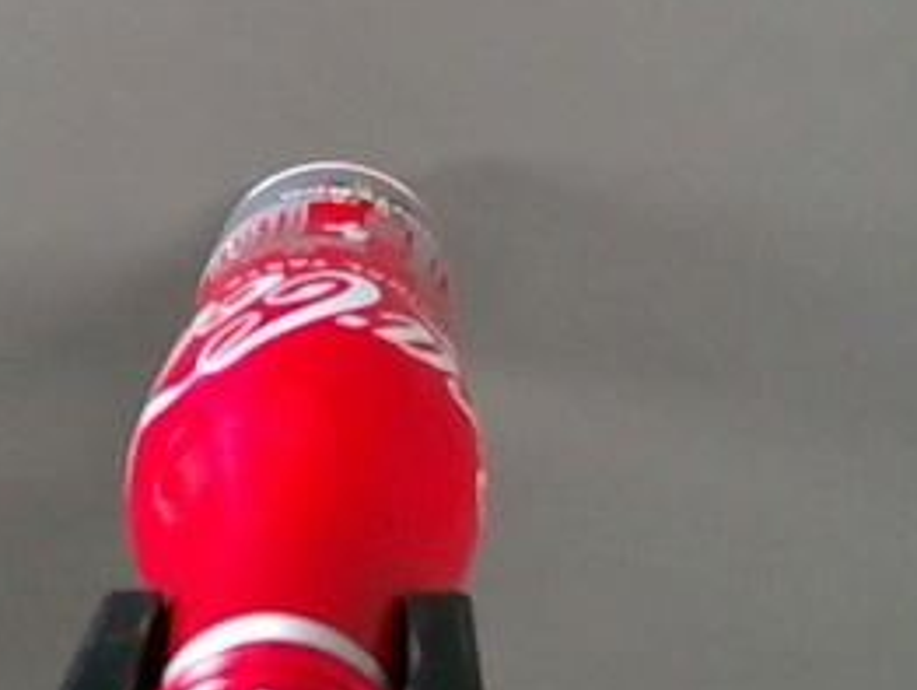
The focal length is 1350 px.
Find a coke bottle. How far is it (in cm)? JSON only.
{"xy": [309, 457], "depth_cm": 15.7}
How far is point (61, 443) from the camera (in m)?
0.35
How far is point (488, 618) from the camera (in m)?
0.35
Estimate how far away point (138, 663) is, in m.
0.13
